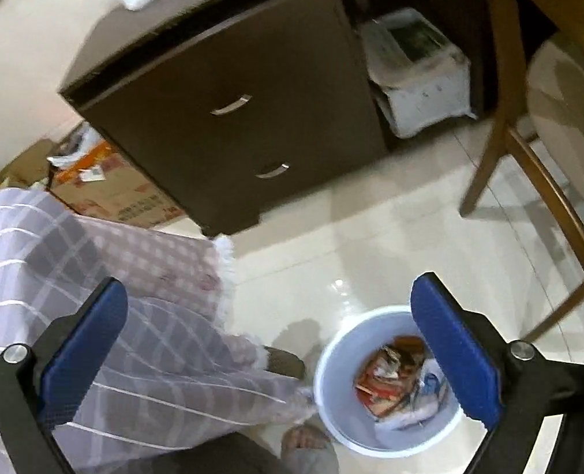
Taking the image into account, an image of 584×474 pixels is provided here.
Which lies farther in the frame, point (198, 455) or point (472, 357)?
point (198, 455)

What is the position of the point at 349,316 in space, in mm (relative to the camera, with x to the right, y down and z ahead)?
(139, 193, 837)

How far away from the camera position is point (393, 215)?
2.963 feet

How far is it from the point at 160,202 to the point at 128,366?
89.6 centimetres

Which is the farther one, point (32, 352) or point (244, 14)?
point (244, 14)

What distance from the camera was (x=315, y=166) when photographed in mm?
907

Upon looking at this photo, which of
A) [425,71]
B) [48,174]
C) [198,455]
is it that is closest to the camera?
[198,455]

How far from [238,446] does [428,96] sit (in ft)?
2.75

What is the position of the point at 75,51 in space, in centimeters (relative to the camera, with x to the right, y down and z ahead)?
(-67.7, -55.7, 84.6)

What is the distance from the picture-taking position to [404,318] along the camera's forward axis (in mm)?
562

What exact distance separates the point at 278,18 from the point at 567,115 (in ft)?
1.67

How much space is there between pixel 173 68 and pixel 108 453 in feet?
2.00

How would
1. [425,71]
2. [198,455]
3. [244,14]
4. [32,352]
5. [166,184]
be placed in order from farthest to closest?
1. [166,184]
2. [425,71]
3. [244,14]
4. [198,455]
5. [32,352]

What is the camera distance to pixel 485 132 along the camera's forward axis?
896 mm

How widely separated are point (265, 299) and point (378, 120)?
539 millimetres

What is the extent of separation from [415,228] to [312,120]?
14.67 inches

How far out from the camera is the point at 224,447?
13.16 inches

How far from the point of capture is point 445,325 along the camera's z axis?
0.308ft

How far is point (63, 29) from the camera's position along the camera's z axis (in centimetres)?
77.2

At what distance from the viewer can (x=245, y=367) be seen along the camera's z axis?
488mm

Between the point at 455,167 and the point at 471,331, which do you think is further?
the point at 455,167

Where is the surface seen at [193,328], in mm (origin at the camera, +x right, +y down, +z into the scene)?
(-112, 109, 394)

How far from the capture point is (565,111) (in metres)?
0.40
